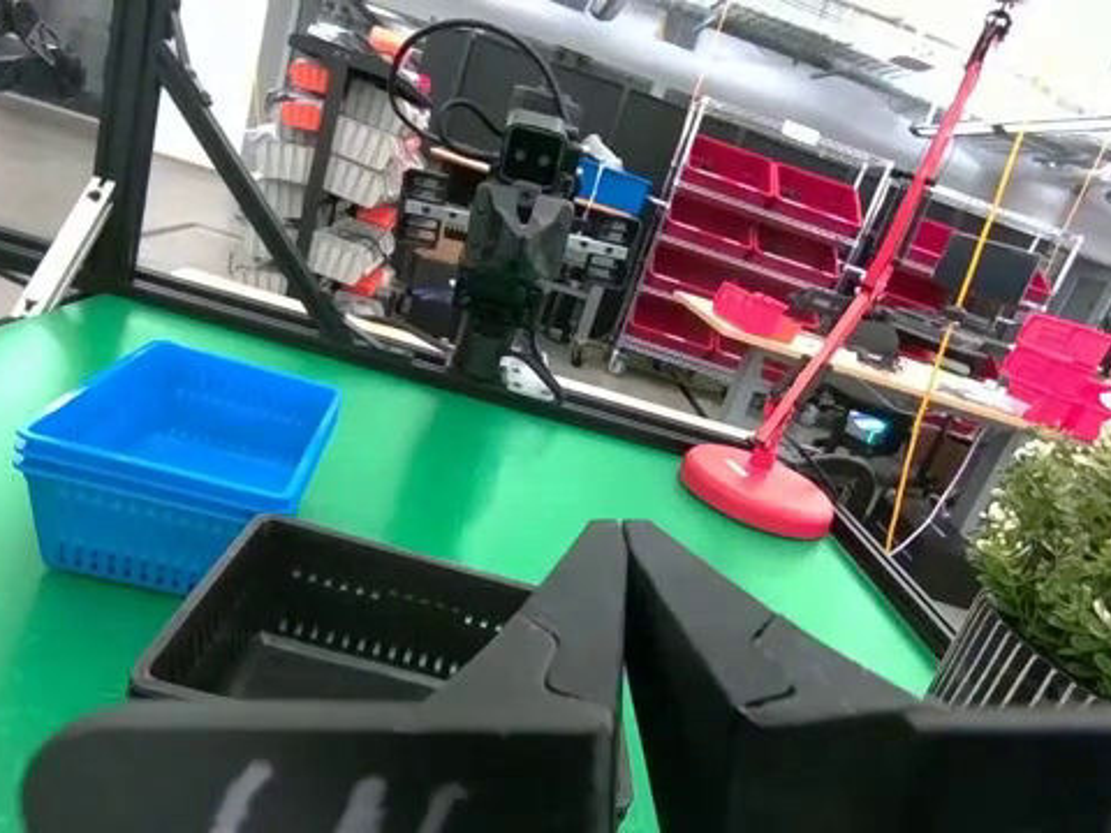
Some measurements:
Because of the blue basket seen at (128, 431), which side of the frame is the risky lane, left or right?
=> Left
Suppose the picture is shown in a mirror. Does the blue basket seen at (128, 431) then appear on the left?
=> No
